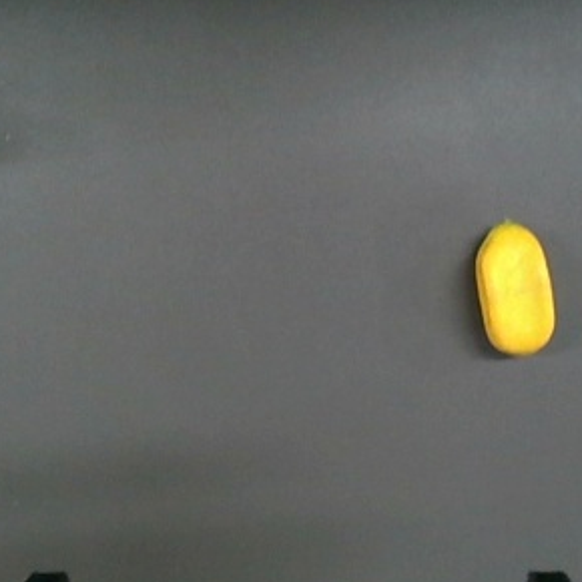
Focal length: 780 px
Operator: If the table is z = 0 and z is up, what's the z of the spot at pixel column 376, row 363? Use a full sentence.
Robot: Measured up from the table, the spot at pixel column 376, row 363 is at 0.0 inches.
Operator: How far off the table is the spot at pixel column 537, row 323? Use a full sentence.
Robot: Relative to the table, the height of the spot at pixel column 537, row 323 is 1.8 inches.
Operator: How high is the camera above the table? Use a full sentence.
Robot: The lens's height over the table is 21.2 inches.
